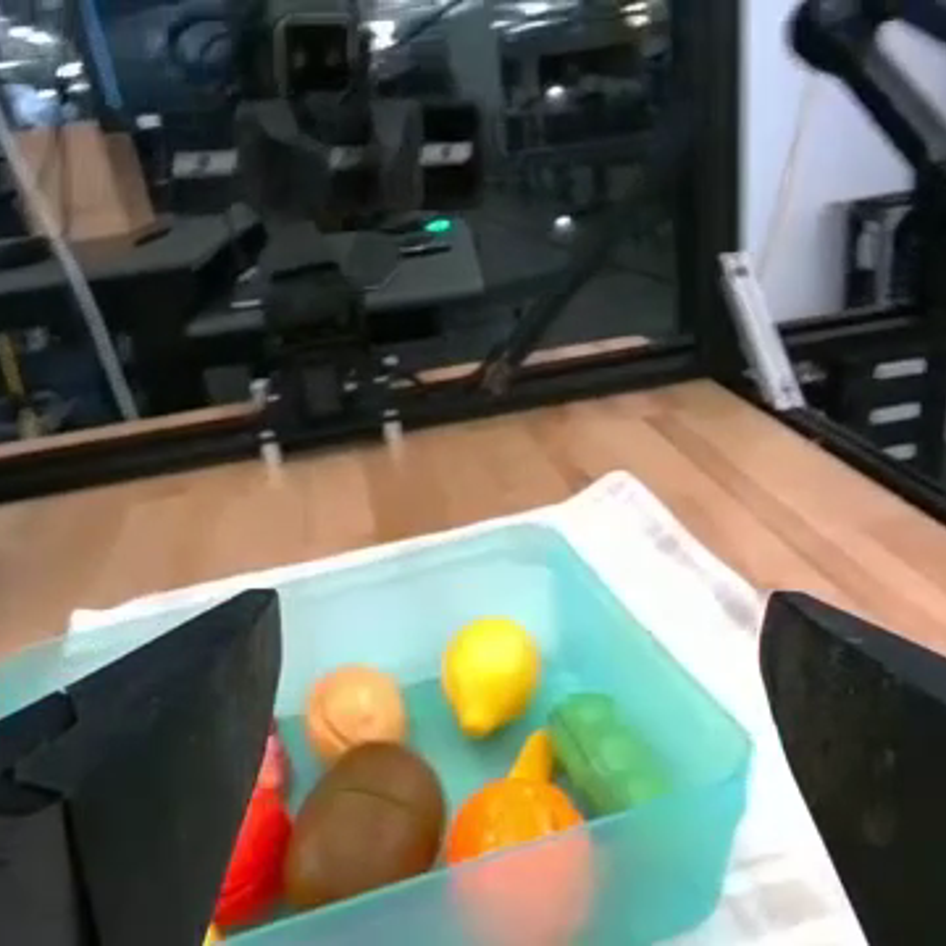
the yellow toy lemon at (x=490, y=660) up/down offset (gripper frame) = down by 143mm
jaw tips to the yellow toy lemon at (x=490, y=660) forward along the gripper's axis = 223mm
